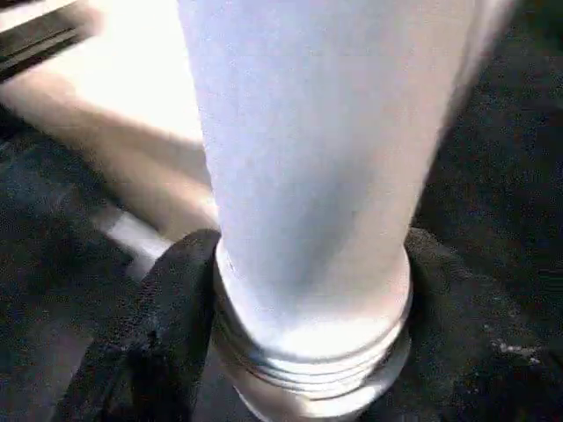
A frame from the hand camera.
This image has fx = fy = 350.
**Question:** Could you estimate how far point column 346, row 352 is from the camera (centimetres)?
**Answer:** ~8 cm

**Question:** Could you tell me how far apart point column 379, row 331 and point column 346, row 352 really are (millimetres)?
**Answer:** ~8 mm

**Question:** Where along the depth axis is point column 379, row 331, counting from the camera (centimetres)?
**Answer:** ~8 cm

